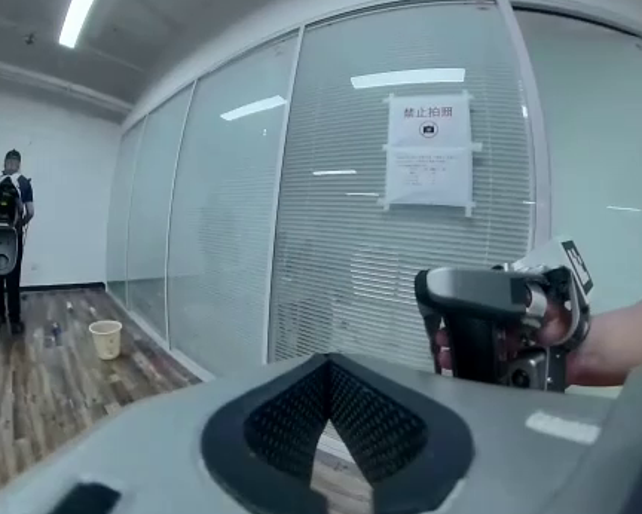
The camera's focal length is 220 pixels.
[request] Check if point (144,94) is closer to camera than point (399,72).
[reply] nope
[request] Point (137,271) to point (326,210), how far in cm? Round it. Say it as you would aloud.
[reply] two hundred seventeen centimetres
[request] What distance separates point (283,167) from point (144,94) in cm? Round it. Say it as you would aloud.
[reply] two hundred eighty-one centimetres
